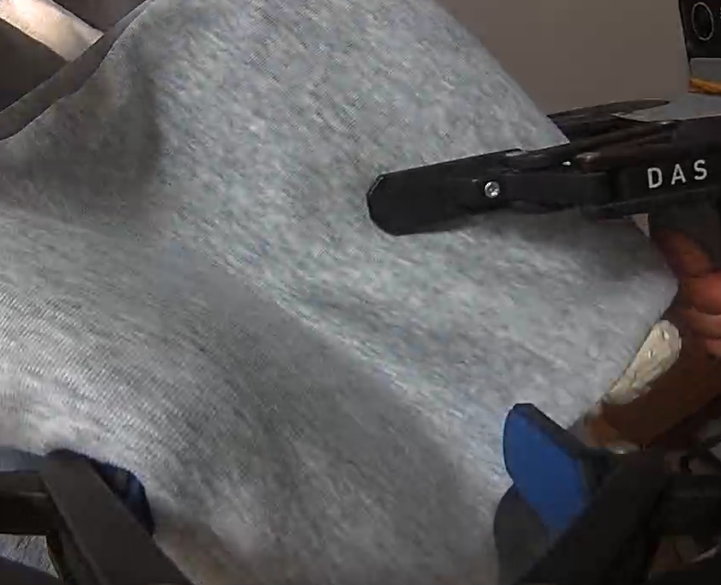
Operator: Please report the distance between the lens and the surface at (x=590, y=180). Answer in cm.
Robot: 16.0
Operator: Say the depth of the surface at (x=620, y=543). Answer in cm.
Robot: 7.2
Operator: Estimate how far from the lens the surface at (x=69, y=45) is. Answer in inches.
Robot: 15.8
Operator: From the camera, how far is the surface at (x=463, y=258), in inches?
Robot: 7.8
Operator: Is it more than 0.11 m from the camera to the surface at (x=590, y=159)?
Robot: Yes
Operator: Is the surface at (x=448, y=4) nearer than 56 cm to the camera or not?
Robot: No
